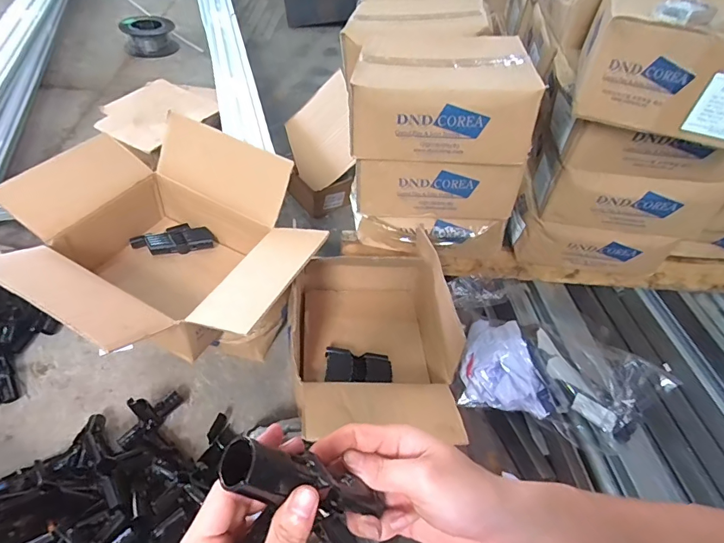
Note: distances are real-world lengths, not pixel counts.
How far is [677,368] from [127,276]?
119.1 centimetres

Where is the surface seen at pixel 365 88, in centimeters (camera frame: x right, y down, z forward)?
(0.5, -29.5, 70.5)

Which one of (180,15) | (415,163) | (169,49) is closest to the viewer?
(415,163)

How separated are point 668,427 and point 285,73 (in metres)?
1.843

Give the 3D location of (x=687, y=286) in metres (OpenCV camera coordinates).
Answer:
(0.804, 0.038, 1.120)

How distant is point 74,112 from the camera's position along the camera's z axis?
1519 millimetres

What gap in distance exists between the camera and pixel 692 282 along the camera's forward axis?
1112 millimetres

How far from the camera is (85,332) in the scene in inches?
22.76

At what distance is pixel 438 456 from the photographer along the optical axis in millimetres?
310

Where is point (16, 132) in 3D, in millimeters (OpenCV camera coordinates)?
(-1091, -440, 1324)

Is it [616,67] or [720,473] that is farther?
[720,473]

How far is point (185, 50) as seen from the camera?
2.012 metres

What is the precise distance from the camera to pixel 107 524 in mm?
651

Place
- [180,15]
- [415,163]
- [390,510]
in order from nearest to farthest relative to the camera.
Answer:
[390,510]
[415,163]
[180,15]

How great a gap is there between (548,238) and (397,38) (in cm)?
51.9

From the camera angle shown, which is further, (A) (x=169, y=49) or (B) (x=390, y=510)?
(A) (x=169, y=49)

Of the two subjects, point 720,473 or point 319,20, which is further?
point 319,20

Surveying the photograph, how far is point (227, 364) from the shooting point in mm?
932

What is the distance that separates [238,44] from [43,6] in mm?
925

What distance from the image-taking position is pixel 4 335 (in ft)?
2.841

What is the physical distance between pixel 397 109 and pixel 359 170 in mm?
143

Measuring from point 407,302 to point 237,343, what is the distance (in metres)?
0.401

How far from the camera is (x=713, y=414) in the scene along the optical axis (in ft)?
2.988
